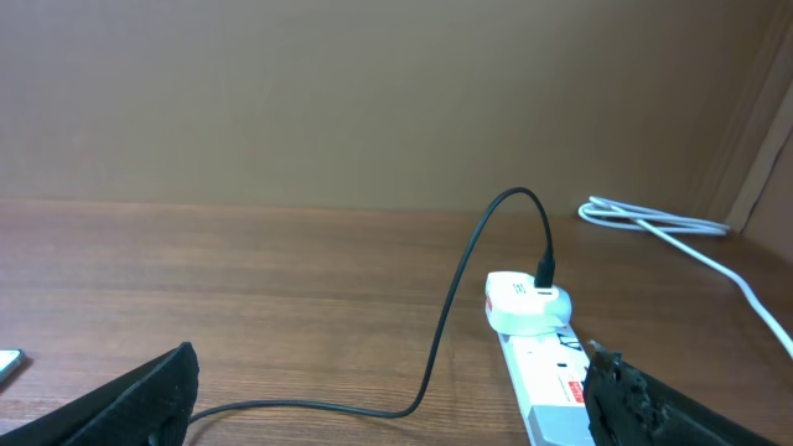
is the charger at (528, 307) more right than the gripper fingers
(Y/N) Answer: Y
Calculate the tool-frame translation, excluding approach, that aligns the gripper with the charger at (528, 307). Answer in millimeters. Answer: 113 millimeters right, 135 millimeters down
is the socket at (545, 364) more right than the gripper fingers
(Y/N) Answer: Y
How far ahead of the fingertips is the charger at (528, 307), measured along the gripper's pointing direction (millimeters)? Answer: around 207 millimeters
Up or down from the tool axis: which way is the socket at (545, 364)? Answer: down
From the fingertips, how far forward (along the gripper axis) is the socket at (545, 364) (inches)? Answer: around 6.7 inches
